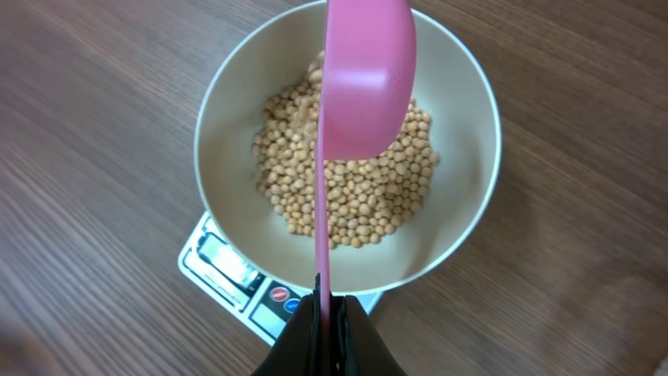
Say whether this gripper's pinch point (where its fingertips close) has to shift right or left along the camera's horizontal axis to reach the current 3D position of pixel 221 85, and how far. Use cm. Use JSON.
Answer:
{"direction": "left", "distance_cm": 6.6}

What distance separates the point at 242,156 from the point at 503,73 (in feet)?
0.723

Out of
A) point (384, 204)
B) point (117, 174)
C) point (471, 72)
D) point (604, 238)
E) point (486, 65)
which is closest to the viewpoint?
point (471, 72)

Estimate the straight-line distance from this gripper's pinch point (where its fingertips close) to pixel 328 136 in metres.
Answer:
0.061

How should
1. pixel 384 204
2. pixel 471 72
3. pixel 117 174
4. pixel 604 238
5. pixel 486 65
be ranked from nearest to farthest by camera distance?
pixel 471 72, pixel 384 204, pixel 604 238, pixel 486 65, pixel 117 174

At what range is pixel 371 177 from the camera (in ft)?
0.747

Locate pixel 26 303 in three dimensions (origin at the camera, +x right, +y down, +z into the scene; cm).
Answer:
(-28.2, 10.8, 31.2)

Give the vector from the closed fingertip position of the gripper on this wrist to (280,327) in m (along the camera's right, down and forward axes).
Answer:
(-0.038, 0.072, 0.163)

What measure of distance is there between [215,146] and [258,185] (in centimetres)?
4.4

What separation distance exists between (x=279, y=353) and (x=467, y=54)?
172mm

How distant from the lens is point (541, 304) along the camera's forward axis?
24.8cm

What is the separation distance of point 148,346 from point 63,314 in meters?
0.091

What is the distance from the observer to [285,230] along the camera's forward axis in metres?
0.234

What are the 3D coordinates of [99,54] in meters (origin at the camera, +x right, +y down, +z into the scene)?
(-0.235, -0.135, 0.341)

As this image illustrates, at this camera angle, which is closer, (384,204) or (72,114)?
(384,204)

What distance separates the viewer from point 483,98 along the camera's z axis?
17.6 cm

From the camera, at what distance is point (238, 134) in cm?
22.9

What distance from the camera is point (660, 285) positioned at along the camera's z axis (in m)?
0.238

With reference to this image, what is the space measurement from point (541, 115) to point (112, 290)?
39.5 centimetres

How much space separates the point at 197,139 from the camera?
19.5 cm

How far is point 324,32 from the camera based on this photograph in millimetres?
217

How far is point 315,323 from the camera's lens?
75 mm

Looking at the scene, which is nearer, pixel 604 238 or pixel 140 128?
pixel 604 238

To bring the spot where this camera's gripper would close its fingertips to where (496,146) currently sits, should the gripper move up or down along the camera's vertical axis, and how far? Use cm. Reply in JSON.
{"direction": "up", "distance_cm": 5.5}

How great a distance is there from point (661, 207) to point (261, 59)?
11.95 inches

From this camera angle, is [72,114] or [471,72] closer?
[471,72]

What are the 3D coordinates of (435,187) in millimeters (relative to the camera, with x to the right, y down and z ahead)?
(70, 0, 224)
